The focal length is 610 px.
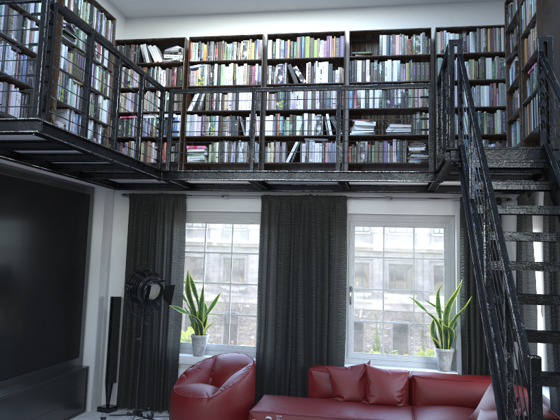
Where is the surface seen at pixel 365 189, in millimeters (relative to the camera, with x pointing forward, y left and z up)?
(6514, -920, 218)

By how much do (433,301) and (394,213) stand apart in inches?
40.0

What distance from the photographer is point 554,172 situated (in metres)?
3.98

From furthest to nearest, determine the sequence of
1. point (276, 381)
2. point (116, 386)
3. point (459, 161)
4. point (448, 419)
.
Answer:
point (116, 386) → point (276, 381) → point (448, 419) → point (459, 161)

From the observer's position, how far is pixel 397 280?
6.57 metres

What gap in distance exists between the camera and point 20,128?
3.83 meters

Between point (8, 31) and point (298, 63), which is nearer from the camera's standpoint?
point (8, 31)

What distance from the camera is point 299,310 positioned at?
6441 millimetres

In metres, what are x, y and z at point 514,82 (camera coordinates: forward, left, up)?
(5.28, -2.05, 1.12)

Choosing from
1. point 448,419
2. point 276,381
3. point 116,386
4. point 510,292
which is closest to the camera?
point 510,292

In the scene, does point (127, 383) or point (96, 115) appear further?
point (127, 383)

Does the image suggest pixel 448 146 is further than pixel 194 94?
No

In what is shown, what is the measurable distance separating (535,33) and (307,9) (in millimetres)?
2911

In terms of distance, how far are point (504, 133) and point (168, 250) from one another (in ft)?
12.3

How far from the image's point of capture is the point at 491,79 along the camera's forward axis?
616 cm

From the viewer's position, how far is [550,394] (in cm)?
489

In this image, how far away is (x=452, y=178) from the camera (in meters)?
5.52

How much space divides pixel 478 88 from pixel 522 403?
3.06m

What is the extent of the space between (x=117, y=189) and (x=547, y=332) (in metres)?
5.17

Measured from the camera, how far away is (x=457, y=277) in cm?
633

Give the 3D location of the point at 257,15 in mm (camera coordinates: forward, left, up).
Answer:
(6945, 258, 2263)

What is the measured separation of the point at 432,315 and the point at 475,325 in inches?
16.7

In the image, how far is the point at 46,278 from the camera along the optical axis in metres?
5.87
